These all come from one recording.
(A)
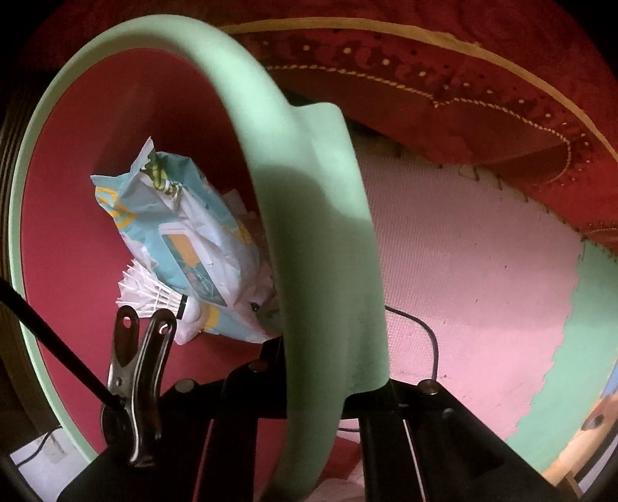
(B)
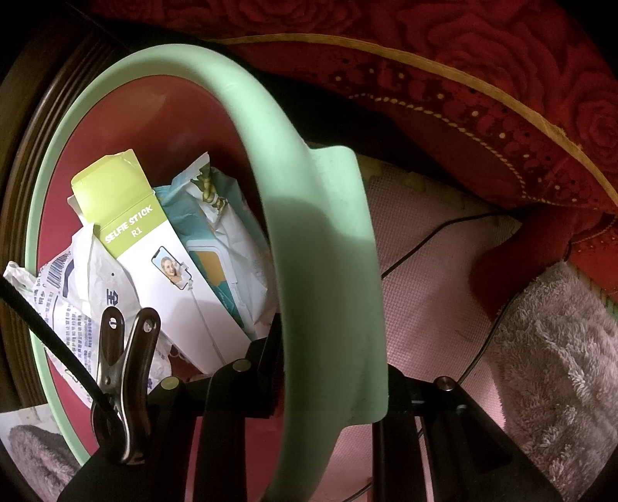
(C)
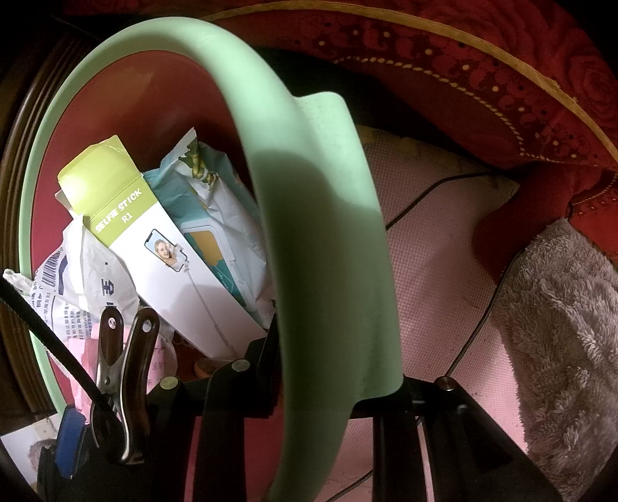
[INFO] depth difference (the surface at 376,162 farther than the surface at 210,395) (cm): 50
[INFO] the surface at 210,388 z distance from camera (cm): 6
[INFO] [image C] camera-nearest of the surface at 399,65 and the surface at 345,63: surface at 399,65
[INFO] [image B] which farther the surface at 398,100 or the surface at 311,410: surface at 398,100
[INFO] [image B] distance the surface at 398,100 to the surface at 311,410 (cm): 32
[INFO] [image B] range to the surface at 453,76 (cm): 16
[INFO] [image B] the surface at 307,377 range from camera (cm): 5
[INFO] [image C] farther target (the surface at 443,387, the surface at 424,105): surface at 424,105
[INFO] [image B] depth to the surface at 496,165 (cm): 24
